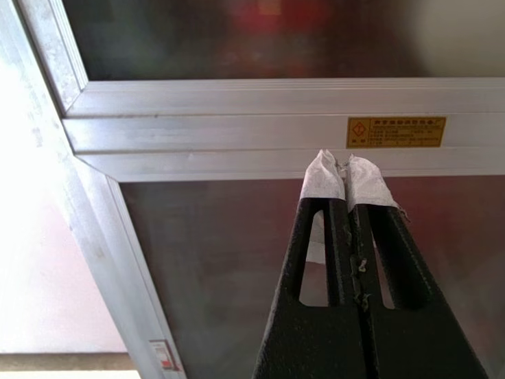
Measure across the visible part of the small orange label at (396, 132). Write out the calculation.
Physical size: about 8.7 cm
Endpoints: (346, 132), (444, 132)
Size in the image = 444 - 346 = 98 px
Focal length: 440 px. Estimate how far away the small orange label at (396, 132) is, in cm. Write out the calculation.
Distance = focal length * physical size / size in the image = 440 * 8.7 / 98 = 39.1 cm
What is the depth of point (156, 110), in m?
0.381
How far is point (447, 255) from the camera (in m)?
0.499
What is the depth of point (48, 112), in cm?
38.1
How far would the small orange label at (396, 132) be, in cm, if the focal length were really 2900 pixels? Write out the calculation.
Distance = focal length * physical size / size in the image = 2900 * 8.7 / 98 = 257.4 cm
